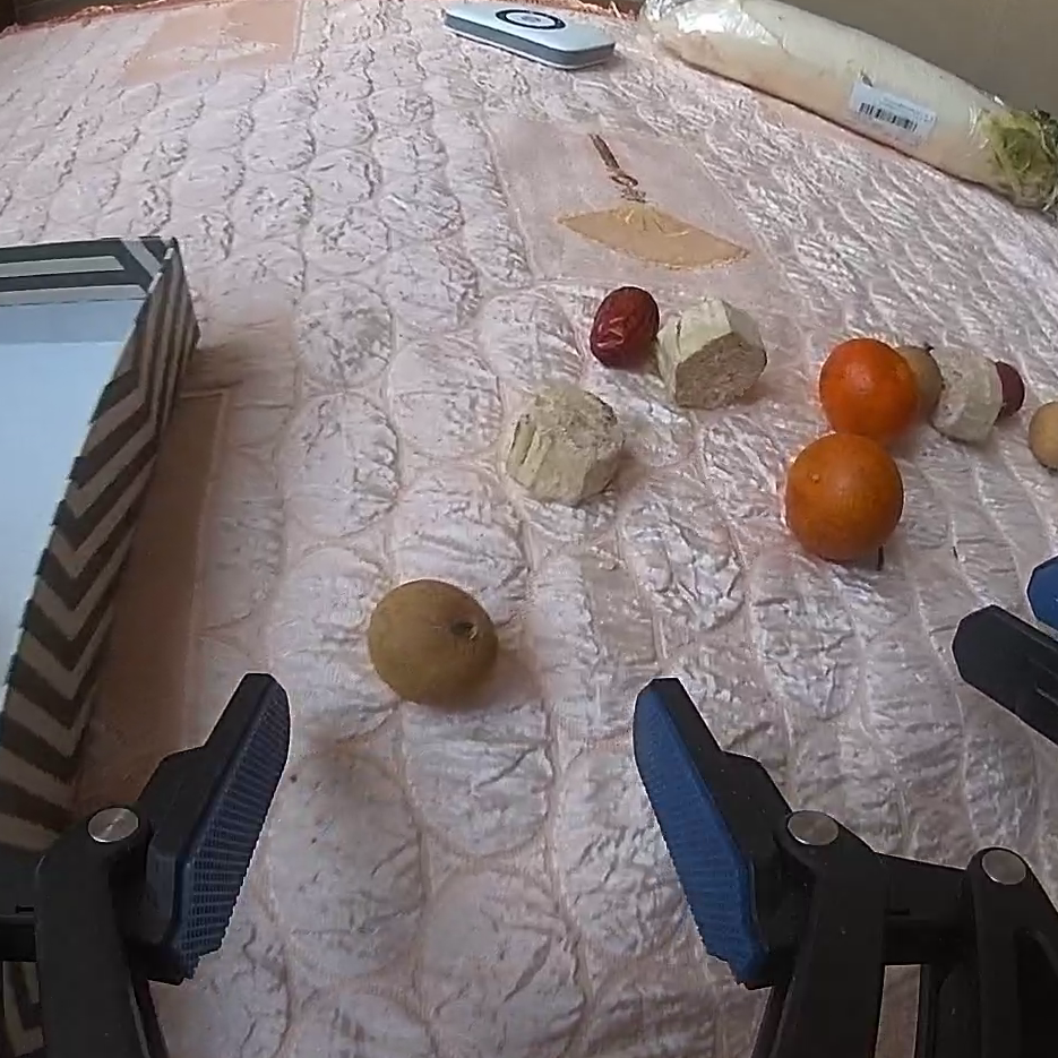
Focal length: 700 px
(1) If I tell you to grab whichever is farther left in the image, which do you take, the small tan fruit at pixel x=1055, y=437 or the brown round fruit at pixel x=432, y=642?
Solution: the brown round fruit
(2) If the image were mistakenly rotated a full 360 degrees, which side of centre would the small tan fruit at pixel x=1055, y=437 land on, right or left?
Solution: right
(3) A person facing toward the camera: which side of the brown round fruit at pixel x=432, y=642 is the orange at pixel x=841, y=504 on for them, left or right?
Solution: left
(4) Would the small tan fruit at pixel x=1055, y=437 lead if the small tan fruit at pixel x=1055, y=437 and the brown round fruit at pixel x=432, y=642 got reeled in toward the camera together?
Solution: no
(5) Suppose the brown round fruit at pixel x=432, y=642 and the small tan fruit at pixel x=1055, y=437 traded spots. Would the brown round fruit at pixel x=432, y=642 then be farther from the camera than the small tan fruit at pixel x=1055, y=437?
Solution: yes
